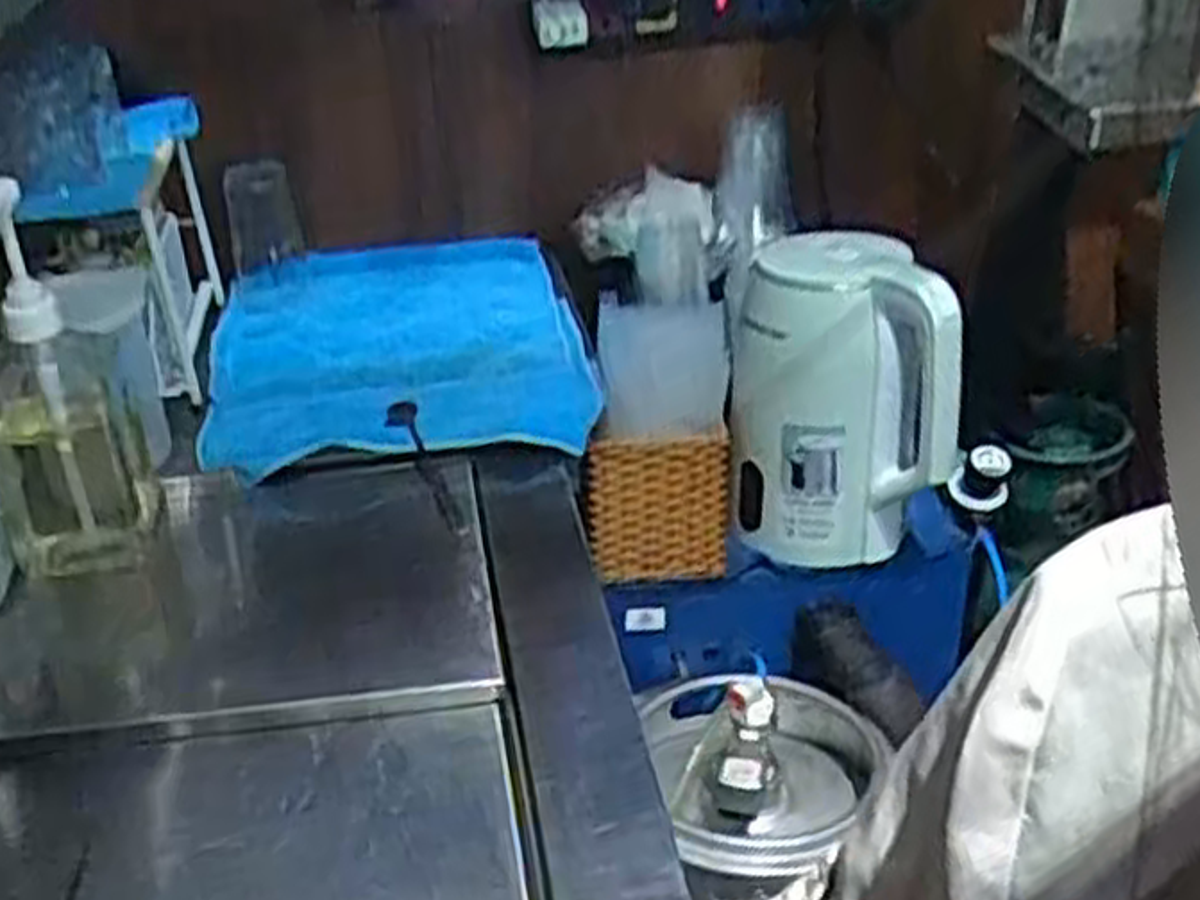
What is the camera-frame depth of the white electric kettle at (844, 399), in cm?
116.3
